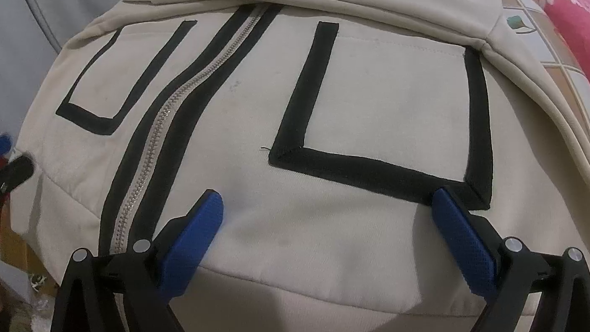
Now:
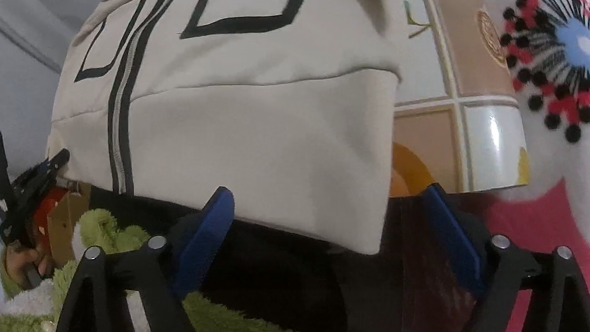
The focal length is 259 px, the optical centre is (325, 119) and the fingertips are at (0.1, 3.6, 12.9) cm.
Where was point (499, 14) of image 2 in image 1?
out of view
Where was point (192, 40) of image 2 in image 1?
[295, 180]
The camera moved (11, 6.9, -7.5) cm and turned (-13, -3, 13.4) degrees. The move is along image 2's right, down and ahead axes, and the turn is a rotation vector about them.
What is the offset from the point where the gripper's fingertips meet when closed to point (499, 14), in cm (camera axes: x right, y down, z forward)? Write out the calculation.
Same point in image 1: out of view, so can't triangulate
Estimated depth ≈ 14.6 cm
Right of the camera ≈ 12.6 cm
Down from the camera ≈ -7.6 cm
Offset = (right, down, depth) - fingertips = (12.6, -7.6, 14.6) - (0.1, 3.6, 12.9) = (12.5, -11.2, 1.7) cm
Between the fingers? no
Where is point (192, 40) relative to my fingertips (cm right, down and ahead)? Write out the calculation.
Same point in image 1: (295, 180)
Lens distortion: too large to triangulate
Estimated depth ≈ 19.2 cm
Right of the camera ≈ -11.3 cm
Down from the camera ≈ -6.7 cm
Offset = (right, down, depth) - fingertips = (-11.3, -6.7, 19.2) - (0.1, 3.6, 12.9) = (-11.4, -10.3, 6.3) cm
Between the fingers? no
